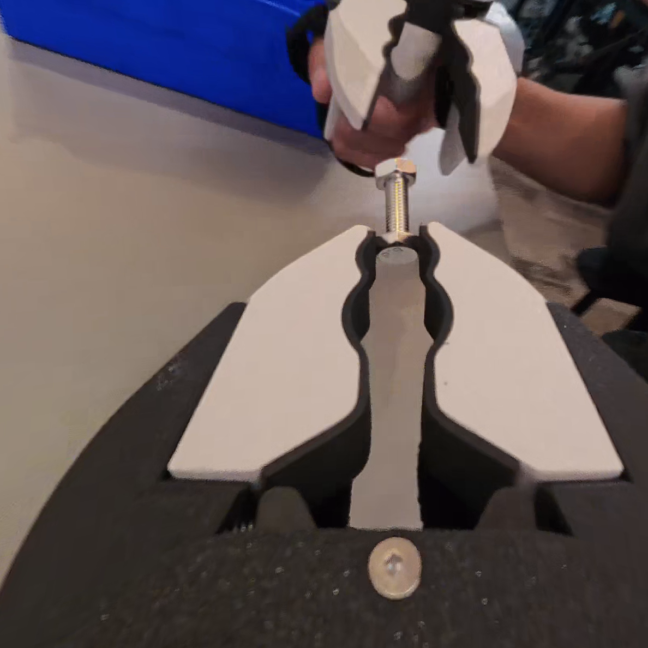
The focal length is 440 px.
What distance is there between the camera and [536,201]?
6.025ft

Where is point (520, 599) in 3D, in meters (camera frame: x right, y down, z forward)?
(0.021, 0.029, 0.048)

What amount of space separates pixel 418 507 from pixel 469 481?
17.7cm

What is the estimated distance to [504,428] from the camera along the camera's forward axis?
0.067 metres

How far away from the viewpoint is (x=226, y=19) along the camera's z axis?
32.3 cm

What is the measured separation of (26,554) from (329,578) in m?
0.038

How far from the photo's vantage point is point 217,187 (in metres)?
0.332

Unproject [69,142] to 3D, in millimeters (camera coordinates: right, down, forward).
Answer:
(-169, -129, 323)

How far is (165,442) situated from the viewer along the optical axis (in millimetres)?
75

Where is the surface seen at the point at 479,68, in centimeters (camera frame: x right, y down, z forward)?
(6.5, -10.8, 16.3)

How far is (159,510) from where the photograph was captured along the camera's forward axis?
6.7 cm

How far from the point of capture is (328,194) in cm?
36.1

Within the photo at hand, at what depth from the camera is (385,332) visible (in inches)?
11.52

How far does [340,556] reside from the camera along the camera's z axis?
5.5 cm

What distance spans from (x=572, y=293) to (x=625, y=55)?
193.9 centimetres
